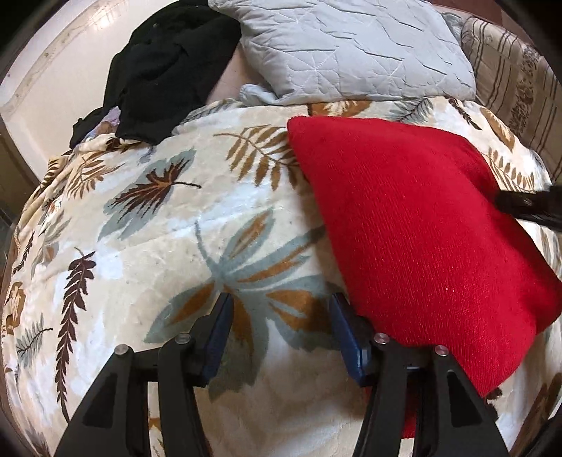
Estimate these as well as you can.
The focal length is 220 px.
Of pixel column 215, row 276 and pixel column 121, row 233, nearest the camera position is pixel column 215, row 276.
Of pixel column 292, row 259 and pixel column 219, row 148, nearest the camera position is pixel column 292, row 259.
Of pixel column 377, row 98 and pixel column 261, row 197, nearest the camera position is pixel column 261, row 197.
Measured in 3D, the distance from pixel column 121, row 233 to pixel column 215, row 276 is 13.7 centimetres.
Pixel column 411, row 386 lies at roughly 6.2 centimetres from the camera.
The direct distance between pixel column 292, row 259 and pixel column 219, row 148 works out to 18.5 centimetres.
